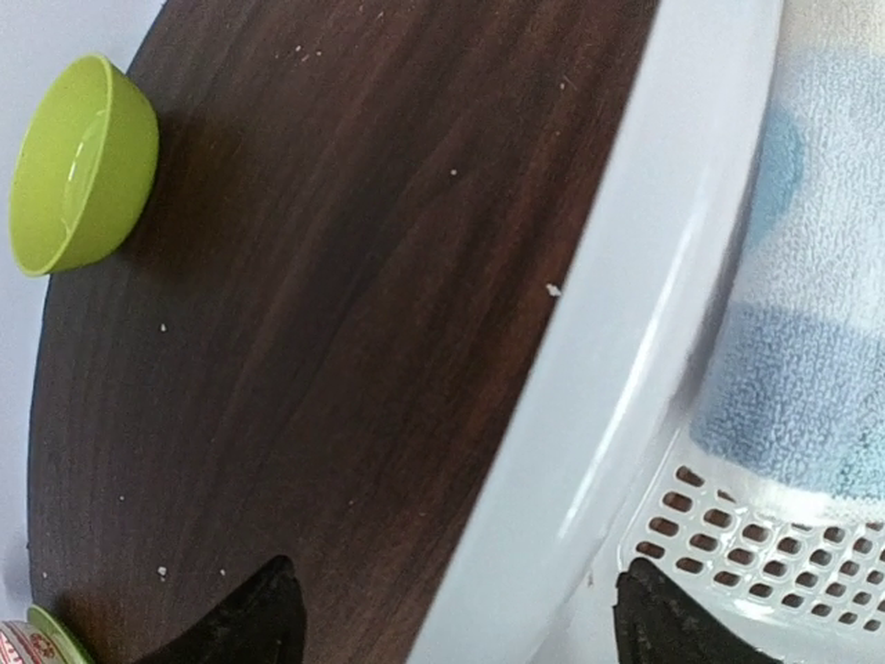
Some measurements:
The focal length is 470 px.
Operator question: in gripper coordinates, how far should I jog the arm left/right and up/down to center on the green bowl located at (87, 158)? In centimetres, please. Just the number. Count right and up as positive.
(-20.7, 10.4)
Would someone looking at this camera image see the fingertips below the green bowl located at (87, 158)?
yes
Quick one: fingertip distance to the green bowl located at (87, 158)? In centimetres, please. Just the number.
27.6
